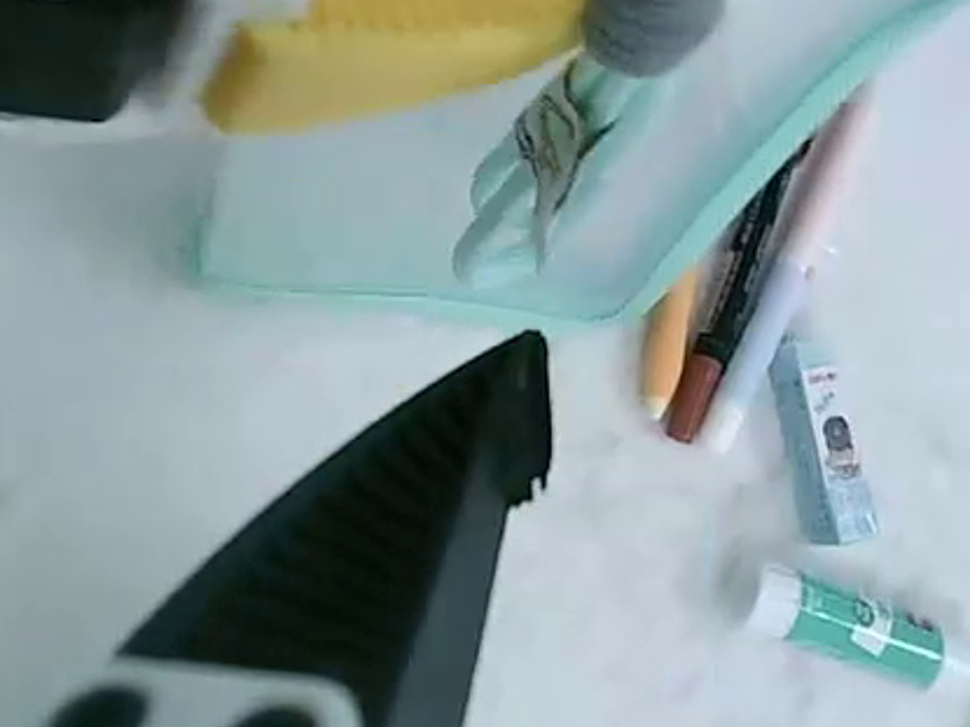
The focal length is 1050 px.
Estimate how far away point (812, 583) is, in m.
0.29
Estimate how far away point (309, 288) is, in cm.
28.3
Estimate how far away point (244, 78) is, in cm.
11.5
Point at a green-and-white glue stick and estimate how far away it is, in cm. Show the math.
Position in the image: (847, 627)
Endpoints: (857, 663), (878, 601)
Size in the image = √((878 − 857)² + (663 − 601)²) = 65 px
Physical size ≈ 1.8 cm
Depth = focal length × physical size ÷ size in the image = 1050 × 1.8 ÷ 65 = 29.1 cm
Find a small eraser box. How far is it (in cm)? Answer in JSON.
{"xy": [823, 414], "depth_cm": 32.1}
